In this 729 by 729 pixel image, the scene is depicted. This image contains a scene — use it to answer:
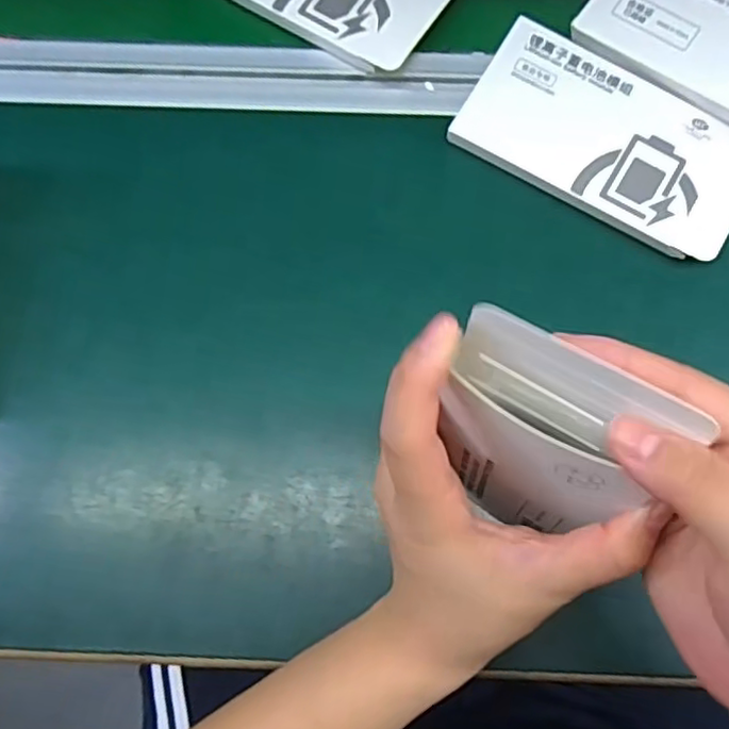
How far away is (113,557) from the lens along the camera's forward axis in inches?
13.68

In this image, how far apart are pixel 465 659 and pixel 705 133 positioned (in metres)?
0.299

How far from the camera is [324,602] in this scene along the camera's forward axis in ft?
1.078

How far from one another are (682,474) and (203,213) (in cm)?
28.8

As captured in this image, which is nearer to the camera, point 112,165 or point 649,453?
point 649,453

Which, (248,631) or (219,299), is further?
(219,299)

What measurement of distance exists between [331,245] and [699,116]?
0.212 m

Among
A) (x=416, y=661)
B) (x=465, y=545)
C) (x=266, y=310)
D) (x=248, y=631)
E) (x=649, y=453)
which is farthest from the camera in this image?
(x=266, y=310)

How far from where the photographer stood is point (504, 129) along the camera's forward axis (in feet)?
1.206

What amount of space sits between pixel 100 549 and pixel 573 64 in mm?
360

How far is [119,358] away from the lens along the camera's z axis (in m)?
0.371

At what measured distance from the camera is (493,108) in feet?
1.217

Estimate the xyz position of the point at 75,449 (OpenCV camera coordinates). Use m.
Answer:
(-0.147, 0.045, 0.362)

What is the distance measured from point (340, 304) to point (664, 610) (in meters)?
0.216

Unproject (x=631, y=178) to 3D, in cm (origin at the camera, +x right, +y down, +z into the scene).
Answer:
(14.4, -9.9, 35.5)

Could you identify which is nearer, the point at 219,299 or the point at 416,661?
the point at 416,661

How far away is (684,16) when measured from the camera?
0.364 m

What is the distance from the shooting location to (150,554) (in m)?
0.345

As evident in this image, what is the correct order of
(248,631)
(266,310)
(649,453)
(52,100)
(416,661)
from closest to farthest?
(649,453), (416,661), (248,631), (266,310), (52,100)

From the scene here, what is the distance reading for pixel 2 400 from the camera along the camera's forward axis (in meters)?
0.378

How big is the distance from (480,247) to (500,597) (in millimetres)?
193

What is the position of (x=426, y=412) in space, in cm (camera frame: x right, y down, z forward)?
(2.0, 1.5, 20.8)

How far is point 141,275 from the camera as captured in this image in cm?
38.0
